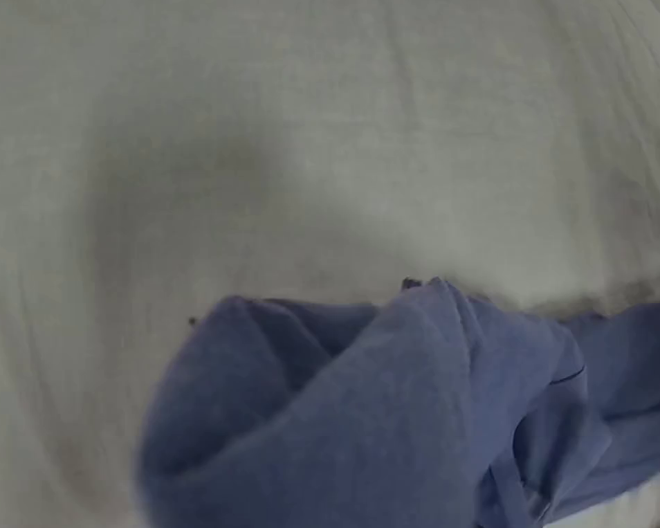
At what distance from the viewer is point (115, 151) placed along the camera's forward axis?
0.22 m

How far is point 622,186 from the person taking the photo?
10.12 inches

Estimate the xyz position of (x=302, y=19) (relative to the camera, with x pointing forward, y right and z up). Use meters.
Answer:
(0.256, -0.022, 0.181)

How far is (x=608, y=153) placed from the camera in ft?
0.86

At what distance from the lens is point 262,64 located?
0.792 ft

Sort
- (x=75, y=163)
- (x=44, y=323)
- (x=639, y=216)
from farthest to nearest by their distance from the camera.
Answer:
(x=639, y=216), (x=75, y=163), (x=44, y=323)

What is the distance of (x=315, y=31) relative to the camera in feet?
0.83

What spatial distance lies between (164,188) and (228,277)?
0.219 feet

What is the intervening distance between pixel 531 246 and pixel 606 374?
10.2 cm

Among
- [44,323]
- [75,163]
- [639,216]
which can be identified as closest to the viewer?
[44,323]

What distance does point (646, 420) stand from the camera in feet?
0.69

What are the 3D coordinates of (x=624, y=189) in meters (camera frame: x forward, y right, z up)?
(0.257, 0.236, 0.067)

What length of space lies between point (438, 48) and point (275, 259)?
0.667ft

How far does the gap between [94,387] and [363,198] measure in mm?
185

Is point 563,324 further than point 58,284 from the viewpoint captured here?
Yes

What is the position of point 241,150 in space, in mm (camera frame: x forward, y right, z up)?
(224, -53, 68)

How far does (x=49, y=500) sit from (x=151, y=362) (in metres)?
0.11

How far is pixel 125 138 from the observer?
0.22m

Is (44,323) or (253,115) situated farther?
(253,115)

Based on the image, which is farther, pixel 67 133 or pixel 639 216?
pixel 639 216

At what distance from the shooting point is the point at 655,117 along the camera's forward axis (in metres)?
0.29

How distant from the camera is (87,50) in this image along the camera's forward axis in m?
0.23

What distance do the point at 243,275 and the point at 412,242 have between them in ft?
0.32
